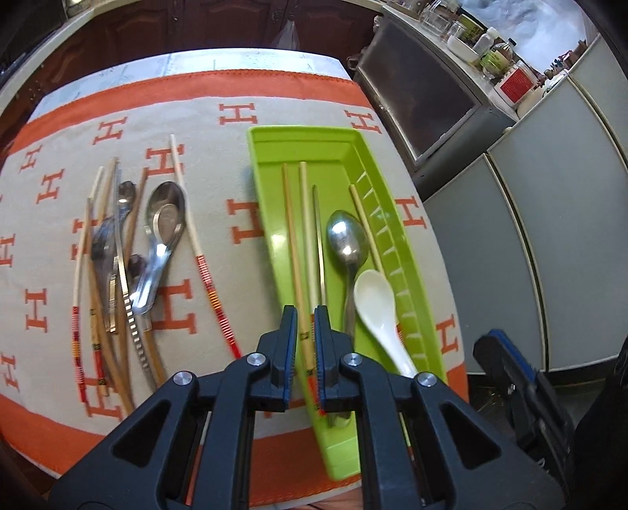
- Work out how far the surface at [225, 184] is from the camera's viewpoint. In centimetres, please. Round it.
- Maybe 22 cm.
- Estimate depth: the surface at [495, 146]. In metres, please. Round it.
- Around 0.42 m.
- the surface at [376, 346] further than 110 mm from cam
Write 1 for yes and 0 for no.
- 1
